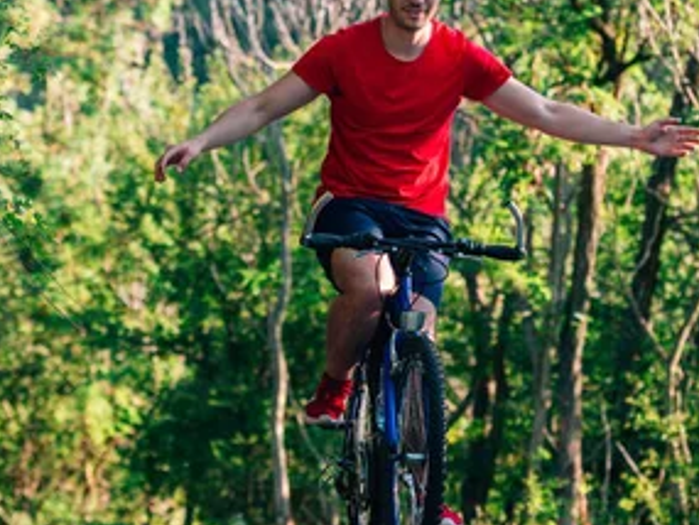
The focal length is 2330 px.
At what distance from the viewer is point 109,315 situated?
49609mm

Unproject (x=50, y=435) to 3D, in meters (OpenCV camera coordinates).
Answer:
(-6.76, 3.91, 52.78)

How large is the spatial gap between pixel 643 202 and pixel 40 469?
21.1m

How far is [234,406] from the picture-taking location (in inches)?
1939

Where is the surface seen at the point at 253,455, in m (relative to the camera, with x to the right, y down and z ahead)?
(-2.07, 4.17, 50.50)

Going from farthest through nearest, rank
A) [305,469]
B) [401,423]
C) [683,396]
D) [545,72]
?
[305,469] → [683,396] → [545,72] → [401,423]

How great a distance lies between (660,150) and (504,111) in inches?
28.6

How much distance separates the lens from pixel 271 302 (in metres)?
47.8

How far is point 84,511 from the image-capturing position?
2137 inches

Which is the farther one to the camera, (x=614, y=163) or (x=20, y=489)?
(x=20, y=489)

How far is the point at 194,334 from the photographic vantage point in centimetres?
5008

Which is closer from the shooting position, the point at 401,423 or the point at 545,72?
the point at 401,423

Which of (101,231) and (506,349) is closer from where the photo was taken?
(506,349)

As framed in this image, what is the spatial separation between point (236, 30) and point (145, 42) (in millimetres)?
4550

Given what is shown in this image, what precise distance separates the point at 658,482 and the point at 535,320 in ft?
28.4

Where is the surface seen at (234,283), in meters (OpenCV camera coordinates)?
(-2.43, 0.44, 49.25)

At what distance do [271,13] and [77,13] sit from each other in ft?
23.4

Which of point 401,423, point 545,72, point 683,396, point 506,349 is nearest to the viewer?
point 401,423

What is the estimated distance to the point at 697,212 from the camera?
117 feet

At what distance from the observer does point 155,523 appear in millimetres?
55010

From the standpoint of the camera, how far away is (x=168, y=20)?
49.6m

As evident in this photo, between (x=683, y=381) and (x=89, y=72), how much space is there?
1114 cm

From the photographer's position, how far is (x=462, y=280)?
142 feet
